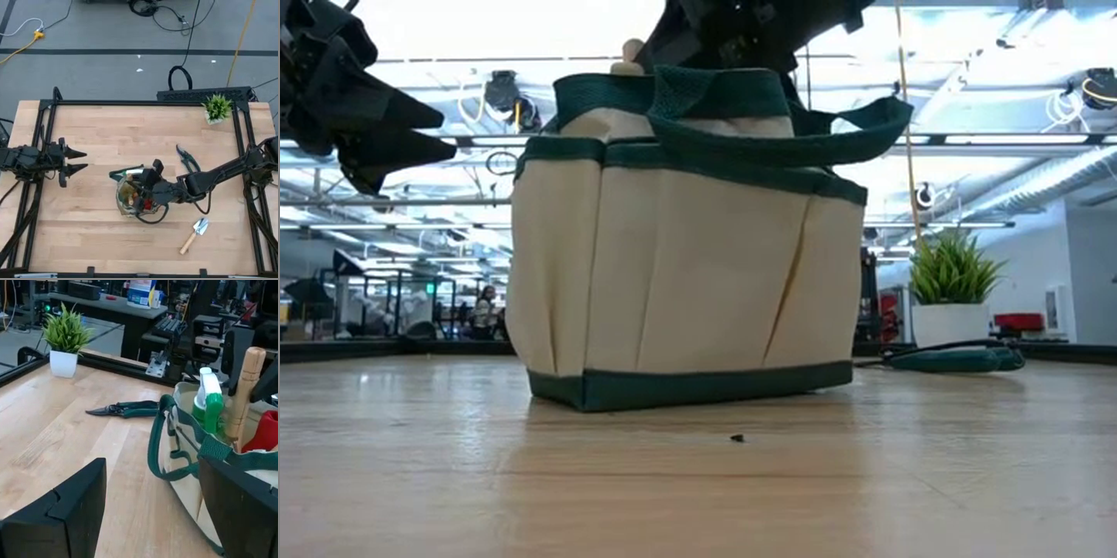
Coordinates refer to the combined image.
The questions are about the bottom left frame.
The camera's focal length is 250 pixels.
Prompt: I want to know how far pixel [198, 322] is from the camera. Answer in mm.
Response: approximately 308 mm

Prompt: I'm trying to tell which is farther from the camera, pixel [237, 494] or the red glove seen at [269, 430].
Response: the red glove seen at [269, 430]

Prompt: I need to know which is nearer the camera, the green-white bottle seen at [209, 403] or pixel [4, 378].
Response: the green-white bottle seen at [209, 403]

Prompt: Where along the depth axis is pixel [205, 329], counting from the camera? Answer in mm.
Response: approximately 313 mm

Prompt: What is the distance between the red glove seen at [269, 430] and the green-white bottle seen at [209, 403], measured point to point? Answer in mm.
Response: approximately 113 mm

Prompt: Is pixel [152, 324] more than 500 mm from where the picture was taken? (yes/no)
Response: yes

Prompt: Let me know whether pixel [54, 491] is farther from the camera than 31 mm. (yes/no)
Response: yes

